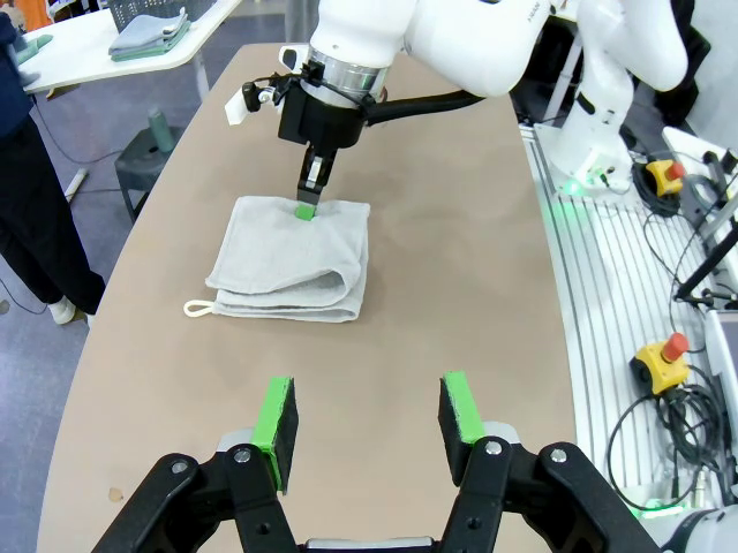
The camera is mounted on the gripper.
Prompt: Give me the range from the camera to the point at (220,46). A rough figure will do. Tell me briefly.
Response: It's roughly 2579 mm from the lens.

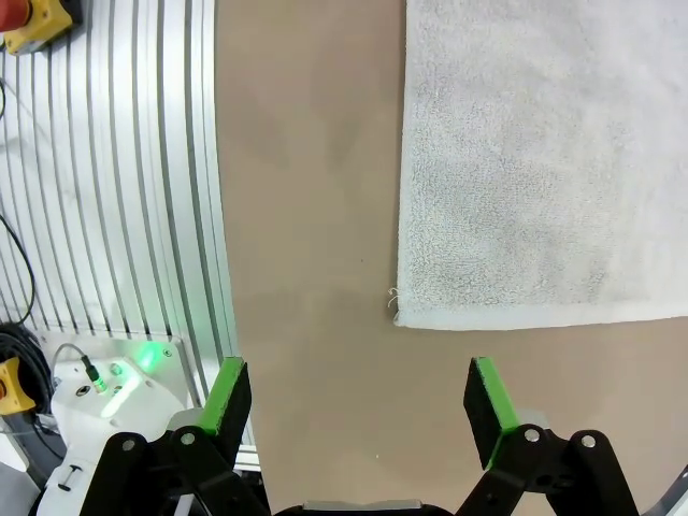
Prompt: Give me the range from the camera to the point at (489,402). A rough figure will do. Tell me briefly.
Response: It's roughly 107 mm from the lens.

